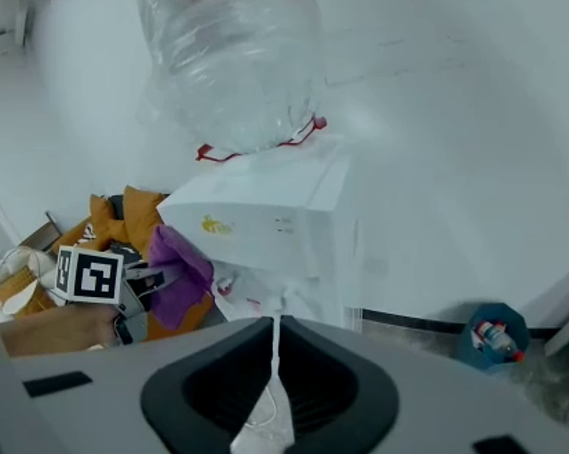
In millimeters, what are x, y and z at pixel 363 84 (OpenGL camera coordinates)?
(173, 312, -381)

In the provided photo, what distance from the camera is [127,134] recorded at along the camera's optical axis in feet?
2.894

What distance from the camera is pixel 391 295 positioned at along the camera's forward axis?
2.393ft

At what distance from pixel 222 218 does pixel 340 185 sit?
14.7 centimetres

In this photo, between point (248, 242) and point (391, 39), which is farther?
point (391, 39)

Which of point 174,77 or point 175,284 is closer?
point 174,77

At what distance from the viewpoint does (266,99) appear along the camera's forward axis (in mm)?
227

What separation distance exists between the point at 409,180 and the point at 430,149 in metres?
0.093

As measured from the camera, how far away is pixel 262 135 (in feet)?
0.904

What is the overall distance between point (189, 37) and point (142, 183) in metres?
1.188

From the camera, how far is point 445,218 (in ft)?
1.551

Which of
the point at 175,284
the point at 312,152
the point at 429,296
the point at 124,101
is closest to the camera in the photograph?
the point at 312,152

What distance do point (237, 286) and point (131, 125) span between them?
100.0cm

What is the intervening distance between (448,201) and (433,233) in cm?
10.7

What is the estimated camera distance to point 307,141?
0.301 meters

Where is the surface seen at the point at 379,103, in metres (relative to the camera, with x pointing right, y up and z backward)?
(0.212, 0.272, -0.392)

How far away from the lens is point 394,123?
15.84 inches

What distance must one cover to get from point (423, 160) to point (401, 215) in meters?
0.166

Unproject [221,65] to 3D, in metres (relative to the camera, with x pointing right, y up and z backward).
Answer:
(-0.070, 0.176, -0.184)

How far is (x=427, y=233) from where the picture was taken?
0.522 m

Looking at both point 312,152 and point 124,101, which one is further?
point 124,101

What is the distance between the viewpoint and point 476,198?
1.327 ft

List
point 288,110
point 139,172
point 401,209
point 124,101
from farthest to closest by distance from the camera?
point 139,172 → point 124,101 → point 401,209 → point 288,110
